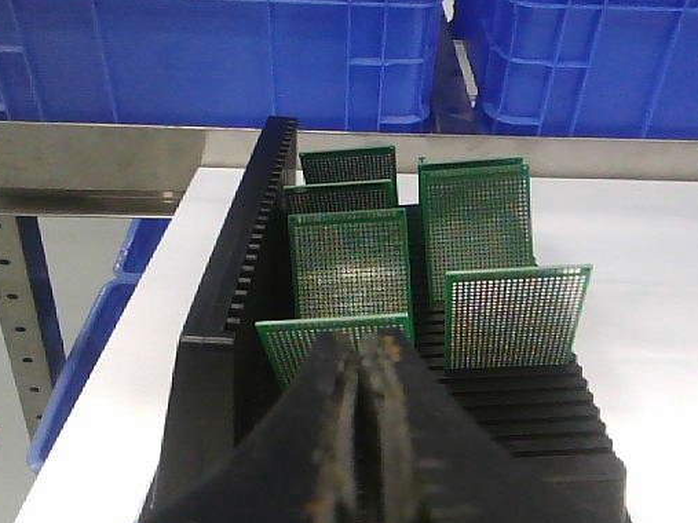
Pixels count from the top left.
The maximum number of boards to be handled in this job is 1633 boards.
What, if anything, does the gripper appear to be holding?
Nothing appears to be held.
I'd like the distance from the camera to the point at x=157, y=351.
About 0.392 m
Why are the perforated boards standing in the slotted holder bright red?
They are green, not red.
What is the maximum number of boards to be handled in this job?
1633 boards
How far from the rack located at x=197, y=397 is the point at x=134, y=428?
About 0.101 m
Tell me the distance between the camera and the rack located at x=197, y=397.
About 0.261 m
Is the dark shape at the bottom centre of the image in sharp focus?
No, it is blurred.
